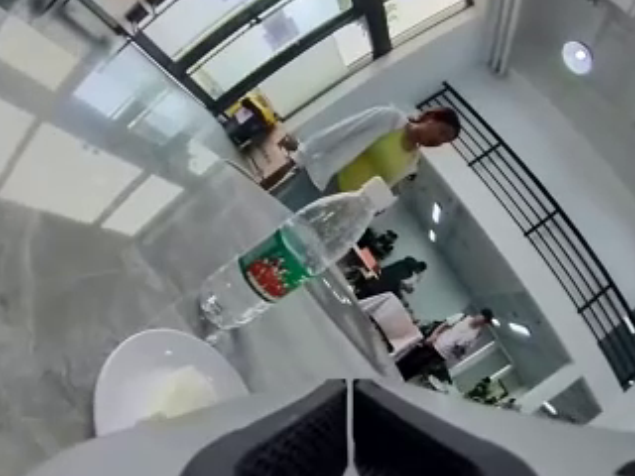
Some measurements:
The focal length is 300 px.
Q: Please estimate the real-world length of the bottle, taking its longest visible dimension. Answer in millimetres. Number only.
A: 241
